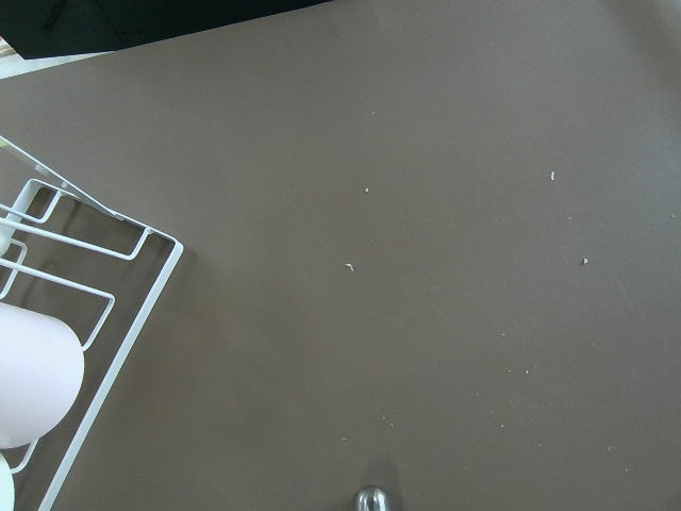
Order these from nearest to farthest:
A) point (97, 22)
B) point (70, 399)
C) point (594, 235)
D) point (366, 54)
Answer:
point (70, 399)
point (594, 235)
point (366, 54)
point (97, 22)

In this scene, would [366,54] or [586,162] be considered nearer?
[586,162]

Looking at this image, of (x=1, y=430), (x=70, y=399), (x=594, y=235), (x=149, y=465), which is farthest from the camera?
(x=594, y=235)

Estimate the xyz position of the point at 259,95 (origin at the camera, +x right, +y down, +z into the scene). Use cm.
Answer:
(-6.9, -13.6, 41.4)

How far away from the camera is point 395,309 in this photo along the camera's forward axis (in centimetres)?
37.0

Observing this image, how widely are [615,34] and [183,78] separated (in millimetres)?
371

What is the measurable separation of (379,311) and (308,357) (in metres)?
0.063

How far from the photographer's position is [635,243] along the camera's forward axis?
1.243 feet

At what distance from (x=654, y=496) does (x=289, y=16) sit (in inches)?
18.33

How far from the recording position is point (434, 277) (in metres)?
0.375

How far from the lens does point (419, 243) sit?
382mm

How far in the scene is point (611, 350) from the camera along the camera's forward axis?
14.18 inches

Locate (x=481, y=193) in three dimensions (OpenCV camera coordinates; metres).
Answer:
(0.111, -0.051, 0.390)

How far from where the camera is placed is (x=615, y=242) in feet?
1.244

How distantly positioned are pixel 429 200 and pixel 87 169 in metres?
0.276

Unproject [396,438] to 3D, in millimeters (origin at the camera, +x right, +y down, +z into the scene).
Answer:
(39, 126, 348)

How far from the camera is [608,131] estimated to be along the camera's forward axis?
401 mm

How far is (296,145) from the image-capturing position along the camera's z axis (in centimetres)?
40.3

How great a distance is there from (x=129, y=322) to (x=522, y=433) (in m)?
0.297

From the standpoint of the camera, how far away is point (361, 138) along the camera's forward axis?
0.403 meters

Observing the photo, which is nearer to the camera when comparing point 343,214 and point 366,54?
point 343,214

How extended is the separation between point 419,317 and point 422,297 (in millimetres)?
15

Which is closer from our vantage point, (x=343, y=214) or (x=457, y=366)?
(x=457, y=366)
